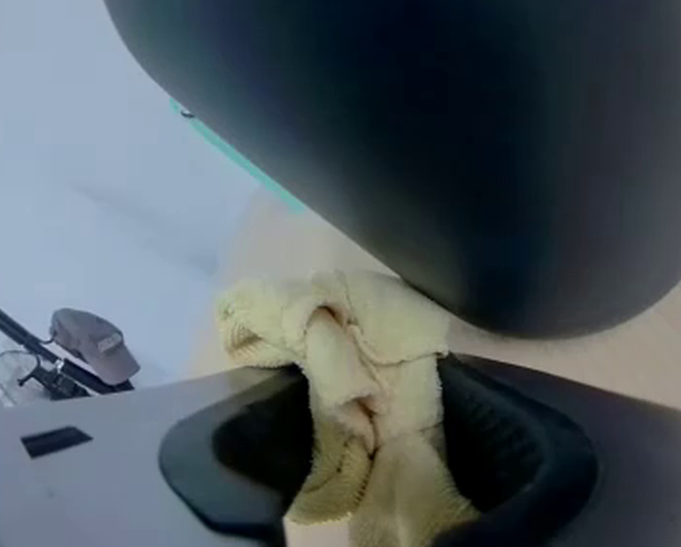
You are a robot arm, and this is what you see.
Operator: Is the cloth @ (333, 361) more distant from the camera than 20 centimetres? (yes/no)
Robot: no
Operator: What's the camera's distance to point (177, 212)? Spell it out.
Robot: one hundred six centimetres
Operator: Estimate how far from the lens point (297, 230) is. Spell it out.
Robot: forty-seven centimetres
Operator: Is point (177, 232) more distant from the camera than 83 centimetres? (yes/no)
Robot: yes
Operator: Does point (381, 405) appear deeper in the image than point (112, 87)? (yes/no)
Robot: no
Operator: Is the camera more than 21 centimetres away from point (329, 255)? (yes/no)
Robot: yes
